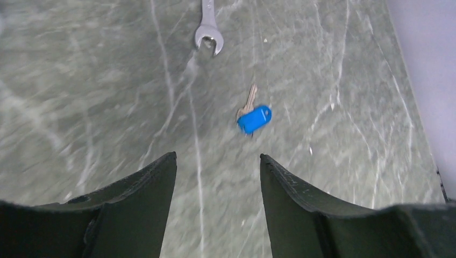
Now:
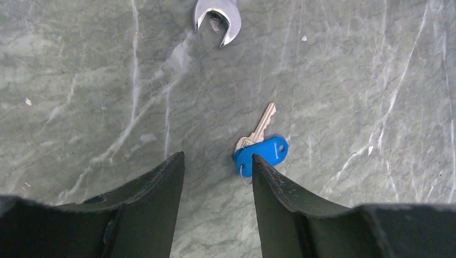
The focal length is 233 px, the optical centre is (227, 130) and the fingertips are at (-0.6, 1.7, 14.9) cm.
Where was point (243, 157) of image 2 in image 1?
[243, 121]
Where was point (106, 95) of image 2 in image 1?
[155, 96]
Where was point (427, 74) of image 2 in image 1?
[362, 46]
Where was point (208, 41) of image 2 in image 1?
[206, 54]
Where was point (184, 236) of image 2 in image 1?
[216, 178]
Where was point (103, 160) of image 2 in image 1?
[160, 134]
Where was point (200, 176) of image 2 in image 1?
[218, 137]
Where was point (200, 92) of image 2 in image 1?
[208, 85]
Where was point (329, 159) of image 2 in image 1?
[303, 116]
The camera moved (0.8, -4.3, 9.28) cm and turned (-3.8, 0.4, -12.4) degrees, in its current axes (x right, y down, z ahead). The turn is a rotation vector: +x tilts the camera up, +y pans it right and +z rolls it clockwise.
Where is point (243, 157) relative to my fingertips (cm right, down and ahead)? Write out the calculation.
Match in image 1: (243, 121)
Lens distortion: small
Without the rotation = (243, 121) rotated by (3.8, -0.4, 12.4) degrees = (245, 109)
Shift in y = 109 - 157 = -48 px
Pixels from centre = 109 - 130 = -21 px
Depth = (focal length * move down - pixels from centre * move ahead) / shift = (233 * (-4.3) - (-21) * 9.28) / (-48) = (-1001.9 - (-194.88)) / (-48) = -807.02 / (-48) = 16.8 cm
Right of the camera = (x - centre x) * depth / focal length = (243 - 227) * 16.8 / 233 = 1.2 cm
Down from the camera = (y - centre y) * depth / focal length = (157 - 130) * 16.8 / 233 = 1.9 cm
From the fingertips = (right, down, depth) - fingertips = (1.2, 1.9, 16.8) - (-0.6, 1.7, 14.9) = (1.8, 0.2, 1.9) cm
Would the fingertips close on that exact spot? maybe
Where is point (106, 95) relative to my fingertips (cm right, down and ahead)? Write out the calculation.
Match in image 1: (155, 96)
Lens distortion: small
Without the rotation = (155, 96) rotated by (3.8, -0.4, 12.4) degrees = (163, 65)
Shift in x = 163 - 106 = 57 px
Pixels from centre = 163 - 227 = -64 px
Depth = (focal length * move right - pixels from centre * move ahead) / shift = (233 * 0.8 - (-64) * 9.28) / 57 = (186.4 - (-593.92)) / 57 = 780.32 / 57 = 13.7 cm
Right of the camera = (x - centre x) * depth / focal length = (106 - 227) * 13.7 / 233 = -7.1 cm
Down from the camera = (y - centre y) * depth / focal length = (95 - 130) * 13.7 / 233 = -2.1 cm
From the fingertips = (right, down, depth) - fingertips = (-7.1, -2.1, 13.7) - (-0.6, 1.7, 14.9) = (-6.5, -3.8, -1.2) cm
Would the fingertips close on that exact spot? no
